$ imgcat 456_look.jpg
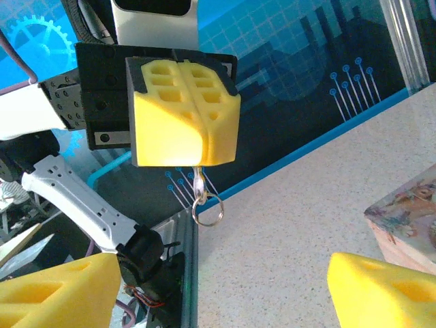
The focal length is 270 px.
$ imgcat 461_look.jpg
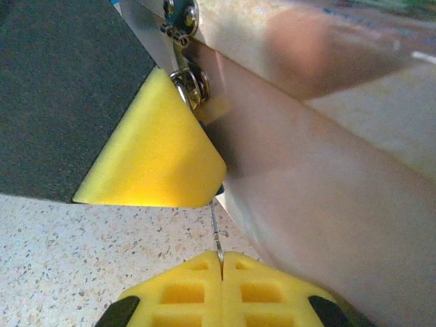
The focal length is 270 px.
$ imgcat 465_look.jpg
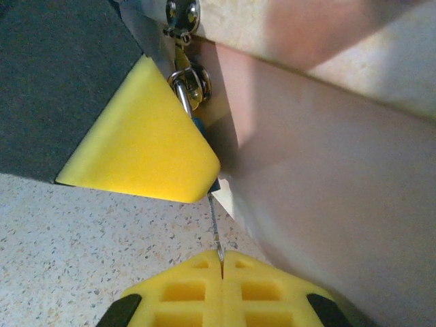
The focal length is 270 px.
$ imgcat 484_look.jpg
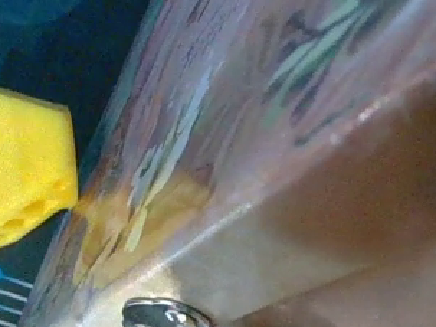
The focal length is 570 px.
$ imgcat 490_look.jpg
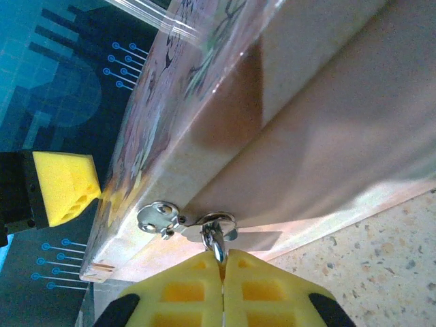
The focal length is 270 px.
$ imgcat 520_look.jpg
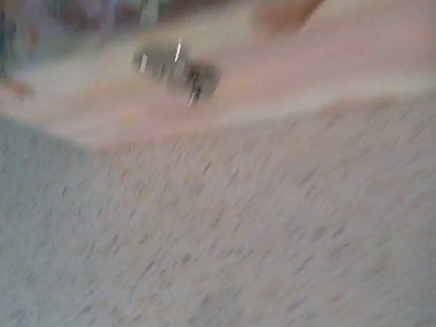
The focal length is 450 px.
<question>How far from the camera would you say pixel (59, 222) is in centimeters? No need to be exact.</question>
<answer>Depth: 28 cm.</answer>
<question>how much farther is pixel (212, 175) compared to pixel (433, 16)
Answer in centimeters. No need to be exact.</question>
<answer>Around 9 cm, I think.</answer>
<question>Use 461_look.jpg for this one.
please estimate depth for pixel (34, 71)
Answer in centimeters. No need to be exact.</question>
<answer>Looks like 5 cm.</answer>
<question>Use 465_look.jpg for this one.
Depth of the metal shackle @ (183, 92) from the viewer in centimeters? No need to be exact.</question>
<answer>It's about 9 cm away.</answer>
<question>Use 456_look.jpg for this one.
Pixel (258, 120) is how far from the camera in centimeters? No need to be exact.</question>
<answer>Approximately 76 cm.</answer>
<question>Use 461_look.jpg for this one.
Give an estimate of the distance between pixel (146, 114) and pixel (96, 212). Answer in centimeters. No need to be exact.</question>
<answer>Estimated: 17 cm.</answer>
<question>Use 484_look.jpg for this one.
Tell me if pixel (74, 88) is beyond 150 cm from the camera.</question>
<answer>No.</answer>
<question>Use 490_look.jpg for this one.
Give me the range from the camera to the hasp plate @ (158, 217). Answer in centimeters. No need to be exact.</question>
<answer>Maybe 9 cm.</answer>
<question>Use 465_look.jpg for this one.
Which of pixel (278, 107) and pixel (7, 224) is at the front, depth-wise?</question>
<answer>Pixel (278, 107) sits closer.</answer>
